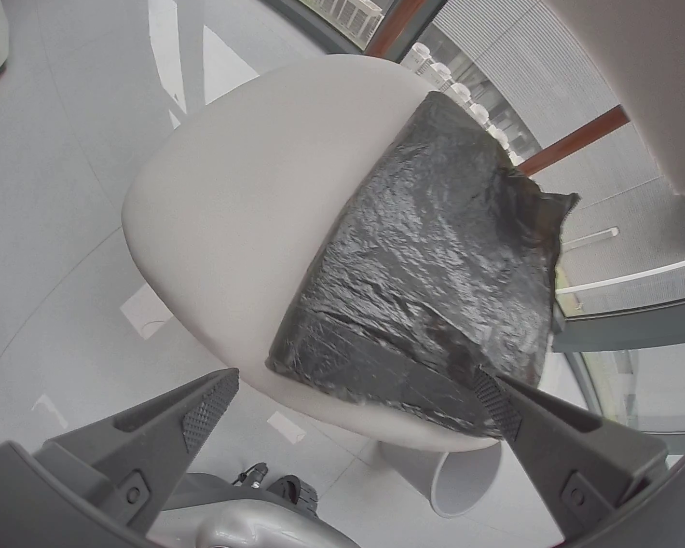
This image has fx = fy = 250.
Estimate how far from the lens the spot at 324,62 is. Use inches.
Close to 7.0 in.
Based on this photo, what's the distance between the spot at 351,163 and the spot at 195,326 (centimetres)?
14.7 cm or so.
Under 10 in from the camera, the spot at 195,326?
yes
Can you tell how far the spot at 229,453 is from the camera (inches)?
I'd say 17.4 in.
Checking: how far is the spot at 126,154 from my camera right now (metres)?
0.443 m from the camera.
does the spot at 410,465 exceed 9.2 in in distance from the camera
yes
